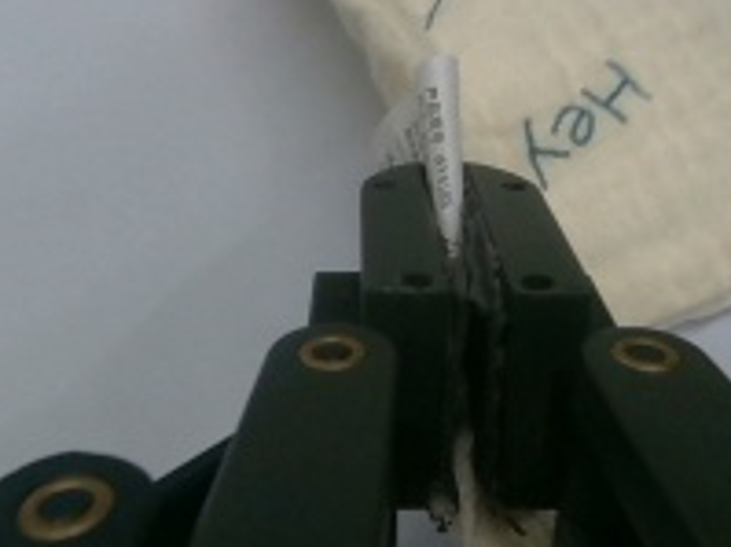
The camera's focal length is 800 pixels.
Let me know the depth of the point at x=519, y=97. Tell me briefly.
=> Close to 5.4 in.
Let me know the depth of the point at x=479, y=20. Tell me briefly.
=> Close to 5.7 in.
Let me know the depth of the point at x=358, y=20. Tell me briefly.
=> Close to 4.8 in.
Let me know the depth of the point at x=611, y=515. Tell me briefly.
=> Close to 2.8 in.
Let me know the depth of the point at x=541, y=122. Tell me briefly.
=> Close to 5.3 in.
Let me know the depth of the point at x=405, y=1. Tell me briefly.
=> Close to 5.7 in.
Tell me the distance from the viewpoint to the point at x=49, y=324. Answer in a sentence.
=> The camera is 4.7 in from the point at x=49, y=324.
